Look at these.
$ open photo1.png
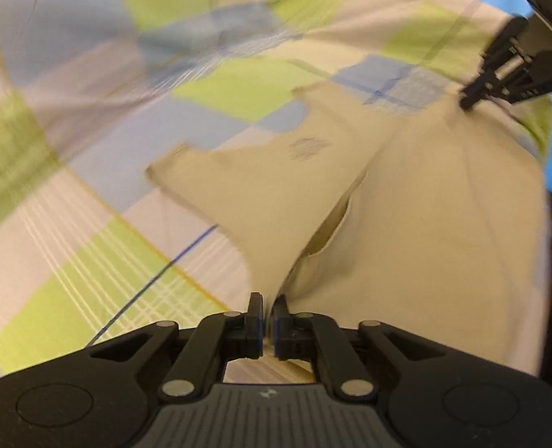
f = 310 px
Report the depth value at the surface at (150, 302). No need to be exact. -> About 180 millimeters from the camera.
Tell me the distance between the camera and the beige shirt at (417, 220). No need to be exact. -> It's 214 millimeters away.
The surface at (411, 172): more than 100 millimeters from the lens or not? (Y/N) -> Y
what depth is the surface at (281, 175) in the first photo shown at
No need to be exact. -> Looks like 254 millimeters.
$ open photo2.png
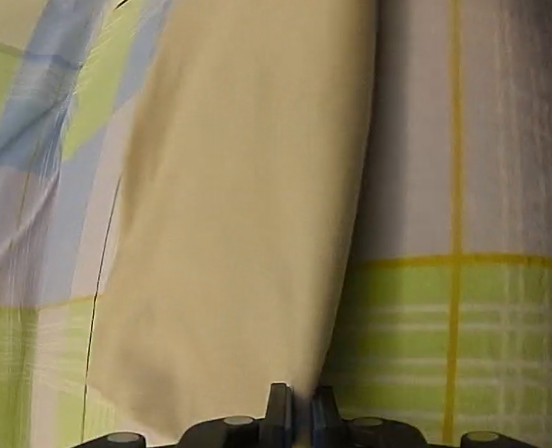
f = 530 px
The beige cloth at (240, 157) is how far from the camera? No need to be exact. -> Around 207 millimeters.
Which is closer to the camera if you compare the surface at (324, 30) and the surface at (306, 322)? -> I'd say the surface at (306, 322).
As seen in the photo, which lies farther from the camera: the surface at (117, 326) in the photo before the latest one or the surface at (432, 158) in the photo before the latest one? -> The surface at (432, 158) in the photo before the latest one is deeper.
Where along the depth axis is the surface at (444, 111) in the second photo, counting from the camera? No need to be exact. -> Roughly 169 millimeters from the viewpoint.
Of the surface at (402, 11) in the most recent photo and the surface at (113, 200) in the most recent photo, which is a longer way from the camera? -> I'd go with the surface at (113, 200) in the most recent photo.
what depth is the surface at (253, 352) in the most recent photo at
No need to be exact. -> It's about 172 millimeters away.
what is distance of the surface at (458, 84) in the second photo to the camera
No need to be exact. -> I'd estimate 169 millimeters.
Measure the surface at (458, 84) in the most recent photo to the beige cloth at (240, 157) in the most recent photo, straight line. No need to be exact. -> About 87 millimeters, straight-line.
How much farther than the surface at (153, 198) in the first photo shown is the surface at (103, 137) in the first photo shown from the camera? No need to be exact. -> 60 millimeters farther.
